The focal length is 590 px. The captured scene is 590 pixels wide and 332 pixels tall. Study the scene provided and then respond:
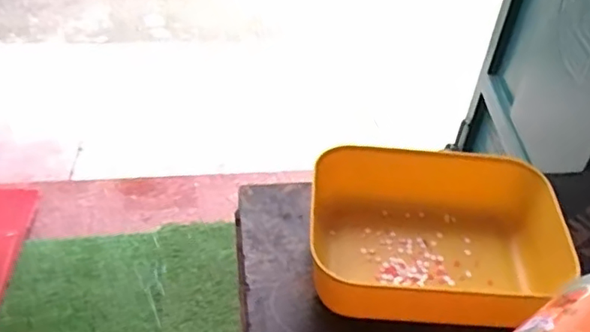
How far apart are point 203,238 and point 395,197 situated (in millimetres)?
1052

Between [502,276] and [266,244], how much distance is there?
0.193 meters

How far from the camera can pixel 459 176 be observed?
1.624 feet

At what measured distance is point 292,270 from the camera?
0.462 meters

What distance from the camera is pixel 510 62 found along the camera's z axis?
128.0 cm

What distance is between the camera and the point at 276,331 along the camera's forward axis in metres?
0.428

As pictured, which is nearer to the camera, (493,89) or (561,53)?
(561,53)

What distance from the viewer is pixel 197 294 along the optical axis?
1.373 meters

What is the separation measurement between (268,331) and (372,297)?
8.2 cm

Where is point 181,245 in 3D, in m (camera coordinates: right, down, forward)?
(-0.281, 0.198, 1.481)

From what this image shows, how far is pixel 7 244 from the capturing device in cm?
154.3

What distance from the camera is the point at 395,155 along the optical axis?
0.486 m

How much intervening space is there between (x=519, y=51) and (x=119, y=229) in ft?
3.656

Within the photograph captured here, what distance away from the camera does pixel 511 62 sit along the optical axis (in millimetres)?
1278

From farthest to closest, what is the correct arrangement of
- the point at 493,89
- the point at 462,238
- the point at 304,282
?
the point at 493,89 → the point at 462,238 → the point at 304,282

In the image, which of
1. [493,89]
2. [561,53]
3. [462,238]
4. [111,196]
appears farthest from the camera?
[111,196]

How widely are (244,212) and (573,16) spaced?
2.553ft

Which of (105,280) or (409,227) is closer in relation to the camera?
(409,227)

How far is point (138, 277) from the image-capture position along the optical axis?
4.715 ft

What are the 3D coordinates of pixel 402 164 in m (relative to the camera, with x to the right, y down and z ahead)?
(0.089, -0.001, 0.491)

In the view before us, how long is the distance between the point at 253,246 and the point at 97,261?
1.138 meters

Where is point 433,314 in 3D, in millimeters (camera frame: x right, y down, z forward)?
(98, 105, 415)

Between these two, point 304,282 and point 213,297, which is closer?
point 304,282
